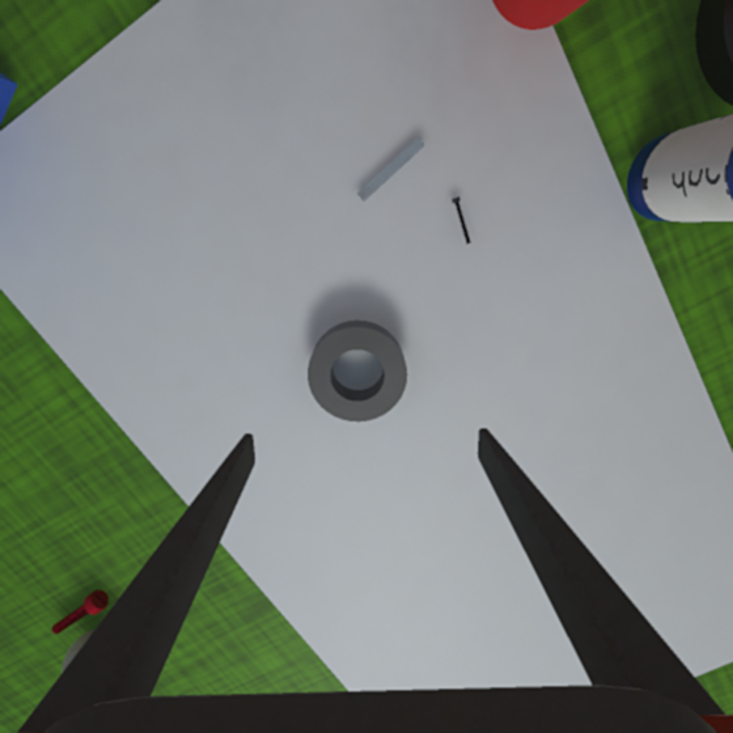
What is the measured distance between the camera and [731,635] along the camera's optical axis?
13.82 inches

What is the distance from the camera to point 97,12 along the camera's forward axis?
22.9cm

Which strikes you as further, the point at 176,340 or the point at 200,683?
the point at 200,683

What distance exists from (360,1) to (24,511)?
38.1 cm

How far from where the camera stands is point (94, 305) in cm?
27.2

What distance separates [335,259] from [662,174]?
0.563 ft

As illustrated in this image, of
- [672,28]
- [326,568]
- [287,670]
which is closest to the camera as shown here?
[672,28]

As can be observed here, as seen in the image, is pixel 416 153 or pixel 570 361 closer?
pixel 416 153

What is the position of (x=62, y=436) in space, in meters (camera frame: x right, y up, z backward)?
(-0.202, -0.046, -0.301)

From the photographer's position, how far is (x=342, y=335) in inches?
10.17

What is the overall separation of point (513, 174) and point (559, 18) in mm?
70

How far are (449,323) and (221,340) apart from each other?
140mm

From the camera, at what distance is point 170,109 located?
0.788ft

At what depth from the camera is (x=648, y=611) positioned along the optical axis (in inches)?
13.53

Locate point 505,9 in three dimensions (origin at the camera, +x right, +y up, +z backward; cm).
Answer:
(6.8, 17.3, -22.0)

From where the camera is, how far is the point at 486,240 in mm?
261

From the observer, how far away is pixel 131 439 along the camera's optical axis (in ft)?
0.981

